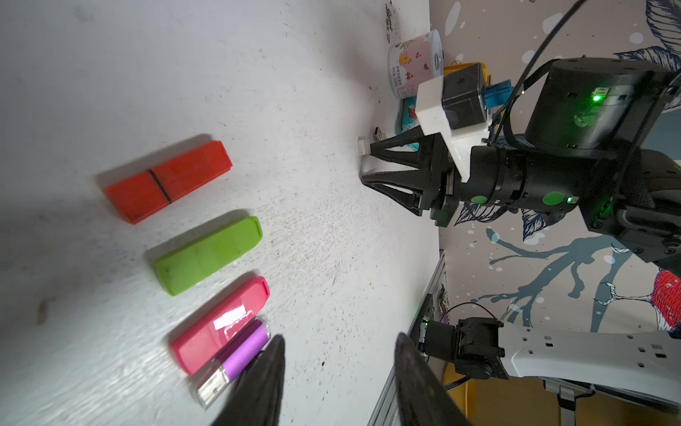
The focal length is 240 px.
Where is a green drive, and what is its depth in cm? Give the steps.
Pixel: (208, 255)
Edges: (200, 237), (219, 269)
Span in pixels = √((219 - 200)² + (269 - 237)²) = 37 px
True span ≈ 2.0 cm
Distance from the camera = focal length × true span / span in pixels = 240 × 2.0 / 37 = 13.0 cm
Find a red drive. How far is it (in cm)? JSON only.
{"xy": [167, 182], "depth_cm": 11.0}
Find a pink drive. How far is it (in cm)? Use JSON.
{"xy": [220, 325], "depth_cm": 13.3}
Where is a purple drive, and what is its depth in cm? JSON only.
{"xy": [239, 354], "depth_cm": 14.3}
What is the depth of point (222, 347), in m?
0.13
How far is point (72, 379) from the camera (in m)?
0.09
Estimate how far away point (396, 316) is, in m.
0.39
